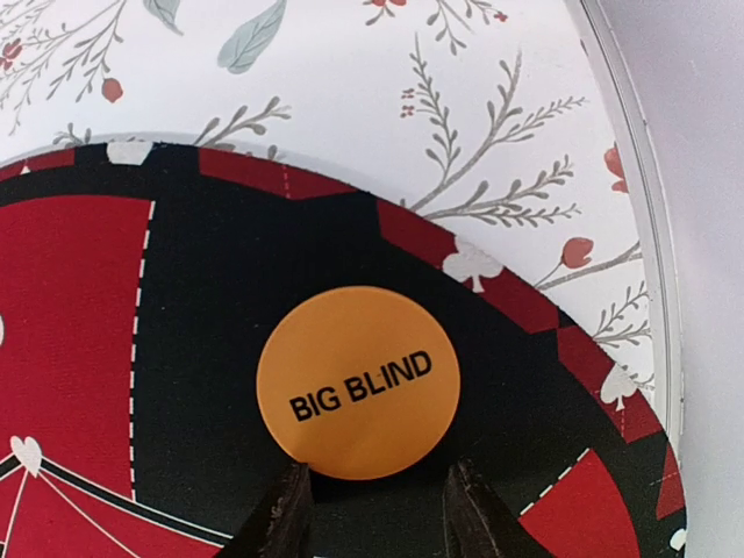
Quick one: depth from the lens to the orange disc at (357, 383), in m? 0.091
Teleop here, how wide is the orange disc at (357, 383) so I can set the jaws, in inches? 1.9
